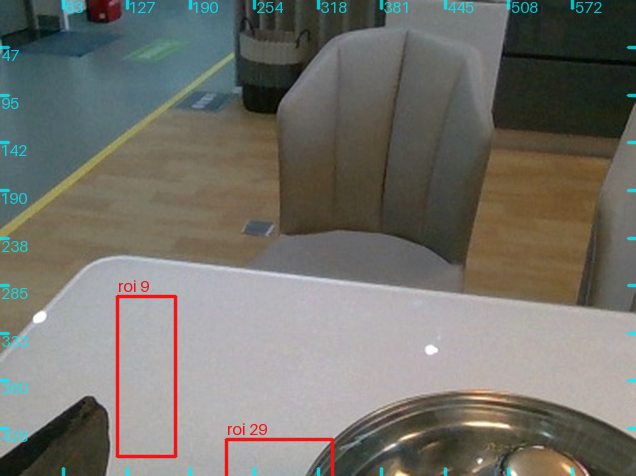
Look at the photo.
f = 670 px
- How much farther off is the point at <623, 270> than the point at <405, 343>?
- 408 mm
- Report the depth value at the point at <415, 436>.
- 409 mm
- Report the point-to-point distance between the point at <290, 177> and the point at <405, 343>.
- 888 mm
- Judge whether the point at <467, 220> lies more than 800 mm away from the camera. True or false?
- true
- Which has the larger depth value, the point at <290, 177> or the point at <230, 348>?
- the point at <290, 177>
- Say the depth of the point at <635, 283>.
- 1155 mm
